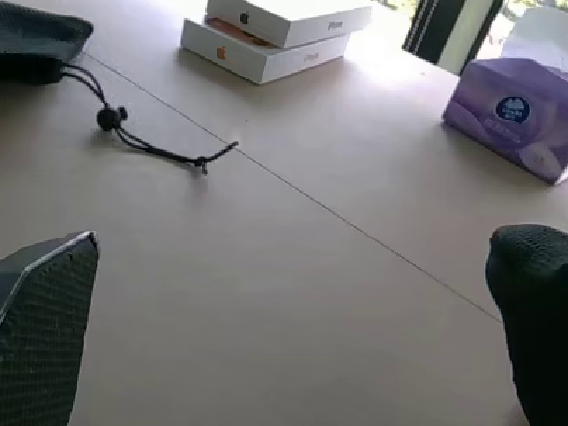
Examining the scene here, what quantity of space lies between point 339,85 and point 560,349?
1.579 ft

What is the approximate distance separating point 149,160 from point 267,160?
3.20 inches

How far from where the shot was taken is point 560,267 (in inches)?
3.12

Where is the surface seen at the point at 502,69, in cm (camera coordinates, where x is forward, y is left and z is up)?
(49.4, -18.8, 12.4)

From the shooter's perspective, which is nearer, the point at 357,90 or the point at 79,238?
the point at 79,238

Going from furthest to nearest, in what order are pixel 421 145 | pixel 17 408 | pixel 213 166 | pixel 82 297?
pixel 421 145 > pixel 213 166 > pixel 82 297 > pixel 17 408

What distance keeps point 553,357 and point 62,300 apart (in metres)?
0.070

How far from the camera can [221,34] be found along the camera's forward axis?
480mm

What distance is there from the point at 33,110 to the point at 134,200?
0.107m

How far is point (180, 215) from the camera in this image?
29.5cm

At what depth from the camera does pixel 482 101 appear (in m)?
0.506

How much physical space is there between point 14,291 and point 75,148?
27.3 centimetres

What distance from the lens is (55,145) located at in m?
0.316

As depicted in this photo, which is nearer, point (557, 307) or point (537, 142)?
point (557, 307)

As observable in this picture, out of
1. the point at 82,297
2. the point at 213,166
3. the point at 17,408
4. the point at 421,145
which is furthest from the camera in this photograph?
the point at 421,145

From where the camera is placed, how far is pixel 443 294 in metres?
0.302

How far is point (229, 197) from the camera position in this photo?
323mm

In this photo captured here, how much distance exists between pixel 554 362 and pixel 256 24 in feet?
1.489

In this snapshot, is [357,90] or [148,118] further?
[357,90]

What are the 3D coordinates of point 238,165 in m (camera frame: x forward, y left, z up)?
(0.357, 0.030, 0.031)

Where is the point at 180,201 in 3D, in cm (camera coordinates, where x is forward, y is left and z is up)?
(30.7, 5.8, 0.6)

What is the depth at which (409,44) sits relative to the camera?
2.831 feet

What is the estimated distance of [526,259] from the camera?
0.089m
